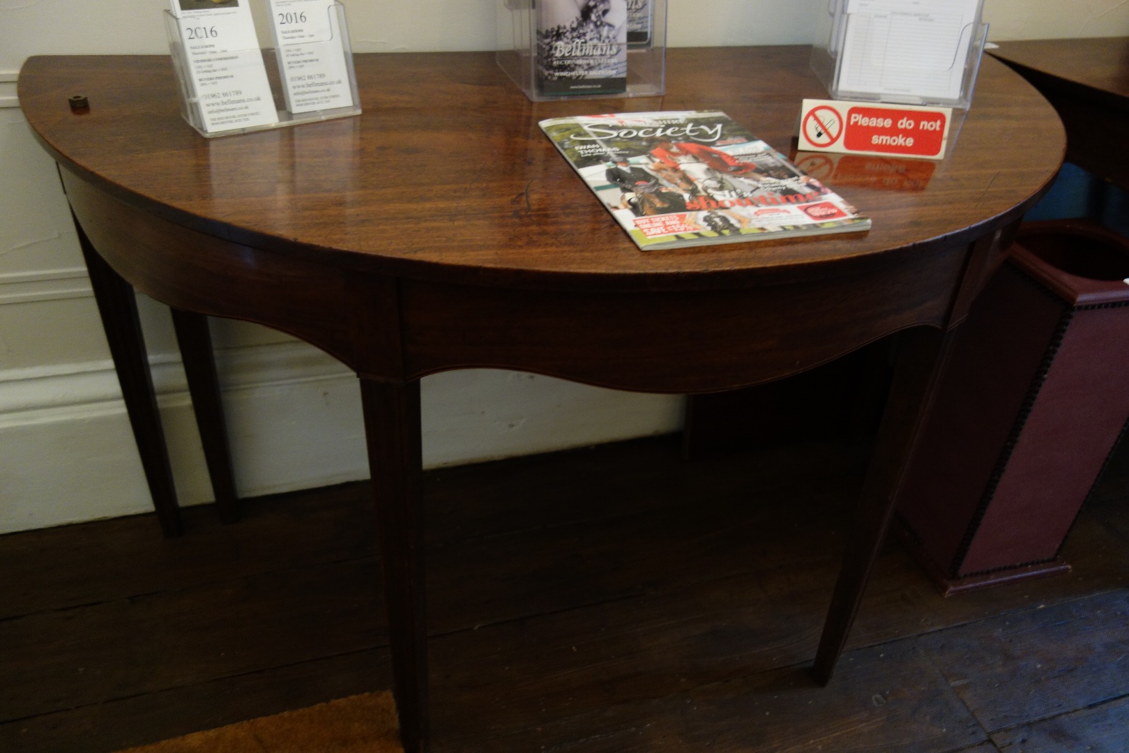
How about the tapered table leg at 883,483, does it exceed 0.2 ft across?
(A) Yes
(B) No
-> B
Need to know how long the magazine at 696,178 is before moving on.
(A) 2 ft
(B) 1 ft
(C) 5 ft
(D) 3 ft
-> B
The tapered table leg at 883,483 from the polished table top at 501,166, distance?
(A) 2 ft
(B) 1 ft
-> A
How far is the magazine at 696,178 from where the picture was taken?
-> 4 ft
